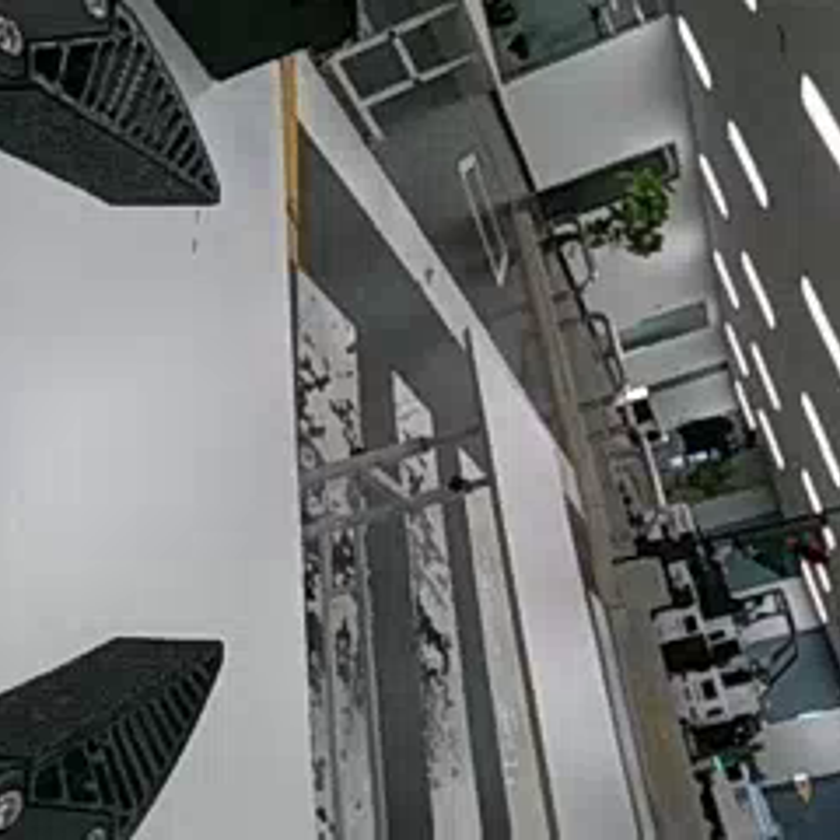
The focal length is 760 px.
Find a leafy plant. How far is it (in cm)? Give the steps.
Pixel: (628, 229)
Opposite edges: (624, 245), (640, 170)
Size in pixels = √((640 - 624)² + (245 - 170)²) = 77 px
Real size ≈ 89.8 cm
Depth = focal length × real size / size in pixels = 760 × 89.8 / 77 = 886.3 cm
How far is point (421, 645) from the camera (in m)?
2.678
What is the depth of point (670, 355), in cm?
1142.6
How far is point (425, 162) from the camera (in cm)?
507.3
